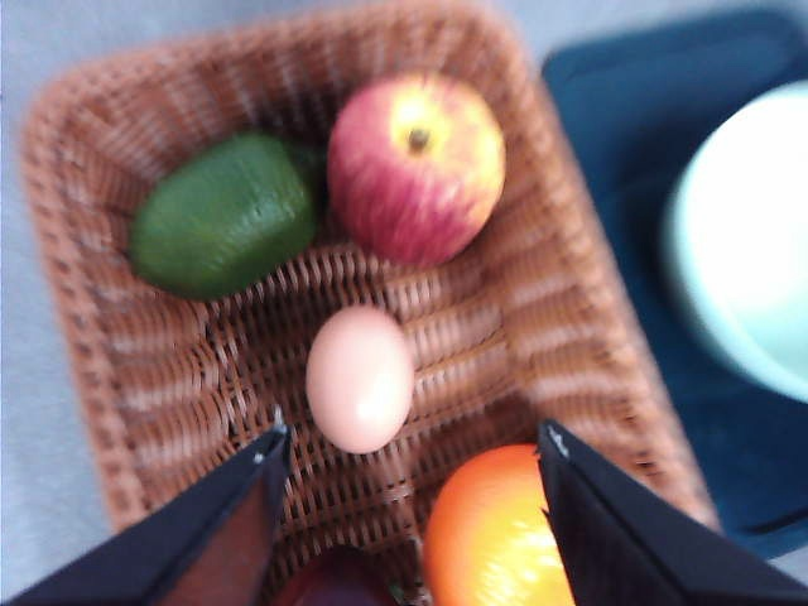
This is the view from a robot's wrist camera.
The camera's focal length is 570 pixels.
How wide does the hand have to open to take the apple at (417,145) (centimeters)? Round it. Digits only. 7
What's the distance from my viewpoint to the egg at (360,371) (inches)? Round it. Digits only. 9
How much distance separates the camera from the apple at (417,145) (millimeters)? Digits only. 209
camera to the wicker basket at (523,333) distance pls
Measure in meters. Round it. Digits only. 0.26
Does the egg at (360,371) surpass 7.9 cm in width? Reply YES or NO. NO
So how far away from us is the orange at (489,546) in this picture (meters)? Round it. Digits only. 0.20
